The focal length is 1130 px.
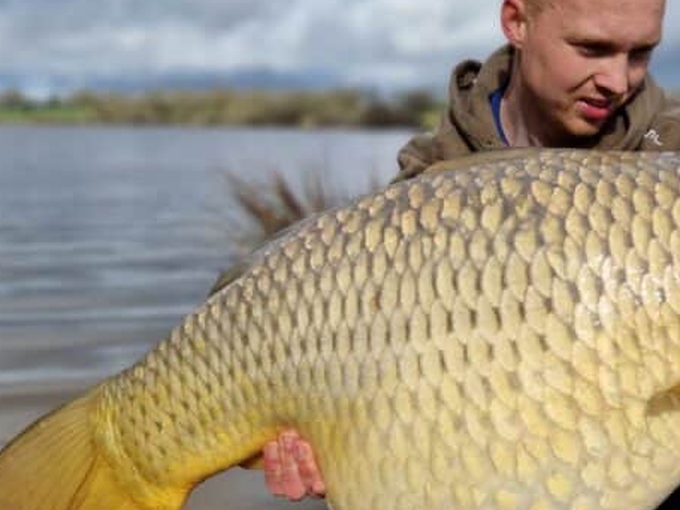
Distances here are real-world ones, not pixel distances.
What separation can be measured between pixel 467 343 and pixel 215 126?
154ft

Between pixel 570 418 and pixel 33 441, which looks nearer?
pixel 570 418

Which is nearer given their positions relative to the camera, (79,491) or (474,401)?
(474,401)

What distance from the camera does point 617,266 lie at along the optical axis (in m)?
1.14

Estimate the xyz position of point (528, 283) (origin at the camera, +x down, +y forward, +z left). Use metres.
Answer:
(0.03, 1.17, -0.20)

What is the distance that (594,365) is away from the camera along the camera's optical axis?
1.14 m

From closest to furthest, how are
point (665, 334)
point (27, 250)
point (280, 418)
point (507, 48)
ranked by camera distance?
point (665, 334) < point (280, 418) < point (507, 48) < point (27, 250)

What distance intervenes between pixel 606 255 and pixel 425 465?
30 centimetres

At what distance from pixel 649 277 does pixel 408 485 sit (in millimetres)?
346

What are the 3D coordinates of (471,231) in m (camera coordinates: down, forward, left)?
(-0.03, 1.21, -0.14)

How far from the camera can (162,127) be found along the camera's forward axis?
47.0 metres

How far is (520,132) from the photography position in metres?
1.90

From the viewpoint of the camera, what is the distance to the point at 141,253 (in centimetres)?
791

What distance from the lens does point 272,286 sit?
4.39 feet

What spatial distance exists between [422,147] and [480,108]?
0.13 m

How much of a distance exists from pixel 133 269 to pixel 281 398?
230 inches

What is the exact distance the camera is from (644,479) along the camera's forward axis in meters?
1.16

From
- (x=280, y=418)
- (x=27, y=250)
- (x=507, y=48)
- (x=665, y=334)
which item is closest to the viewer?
(x=665, y=334)

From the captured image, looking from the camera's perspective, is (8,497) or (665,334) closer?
(665,334)

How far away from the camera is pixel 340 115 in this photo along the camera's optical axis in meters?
37.8

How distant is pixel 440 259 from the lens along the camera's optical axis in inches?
48.0

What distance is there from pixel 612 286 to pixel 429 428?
0.25 meters

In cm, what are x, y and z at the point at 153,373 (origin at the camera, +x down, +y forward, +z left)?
(15, 143, 23)
